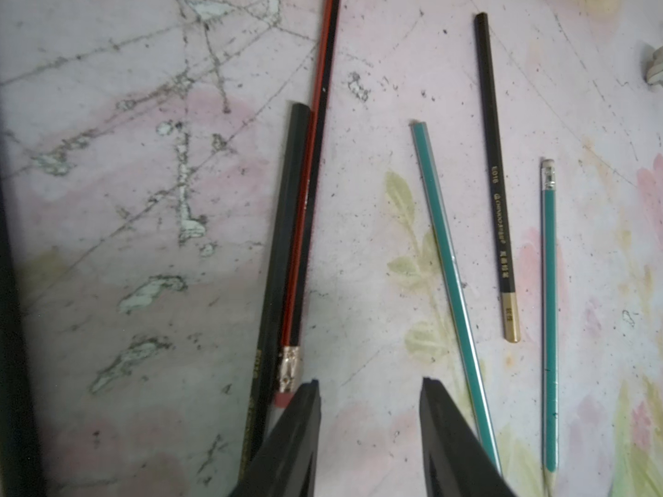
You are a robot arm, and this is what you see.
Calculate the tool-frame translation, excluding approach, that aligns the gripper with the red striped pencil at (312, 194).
left by 0.9 inches, then up by 1.6 inches

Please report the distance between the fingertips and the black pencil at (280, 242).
2.3 inches

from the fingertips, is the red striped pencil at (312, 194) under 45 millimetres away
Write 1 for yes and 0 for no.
0

